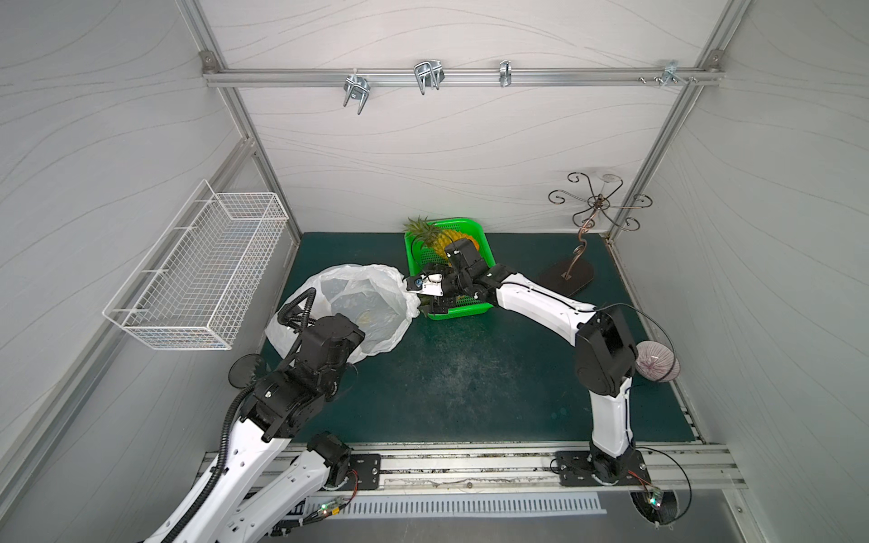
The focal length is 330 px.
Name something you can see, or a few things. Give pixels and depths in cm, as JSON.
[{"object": "bronze ornate hook stand", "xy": [575, 270], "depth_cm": 107.2}, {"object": "white vented strip", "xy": [353, 507], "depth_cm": 71.1}, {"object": "white wire basket", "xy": [193, 292], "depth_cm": 68.9}]
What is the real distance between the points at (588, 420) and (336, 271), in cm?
72.2
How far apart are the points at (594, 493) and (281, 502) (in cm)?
63.8
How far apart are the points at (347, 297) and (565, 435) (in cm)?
71.8
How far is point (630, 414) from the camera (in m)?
0.61
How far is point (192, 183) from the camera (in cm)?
74.8
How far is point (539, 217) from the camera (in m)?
1.22
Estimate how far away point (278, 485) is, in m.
0.56
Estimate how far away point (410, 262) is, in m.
1.03
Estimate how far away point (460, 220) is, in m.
1.16
